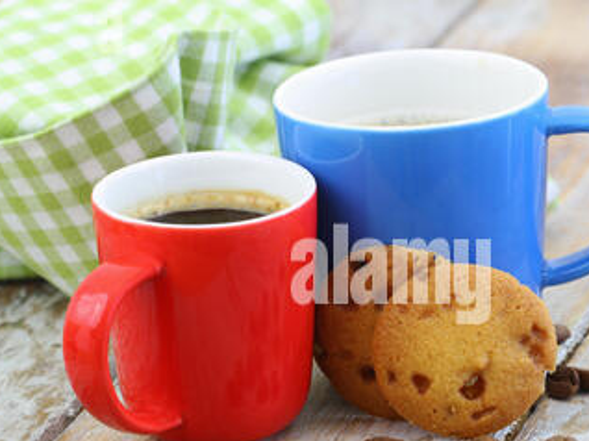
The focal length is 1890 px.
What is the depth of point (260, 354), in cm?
49.9
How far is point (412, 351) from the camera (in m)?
0.501
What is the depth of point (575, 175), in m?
0.681
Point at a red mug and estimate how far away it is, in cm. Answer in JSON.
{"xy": [197, 304], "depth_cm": 48.7}
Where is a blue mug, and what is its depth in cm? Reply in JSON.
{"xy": [445, 154], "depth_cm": 50.8}
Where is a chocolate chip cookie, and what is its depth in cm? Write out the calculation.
Location: (463, 351)
Edges: (376, 380), (551, 321)
Size in pixels = sqrt((551 - 376)**2 + (380 - 321)**2) = 185 px
Real size ~ 4.9 cm
Distance from the camera = focal length * real size / size in pixels = 1890 * 4.9 / 185 = 50.1 cm
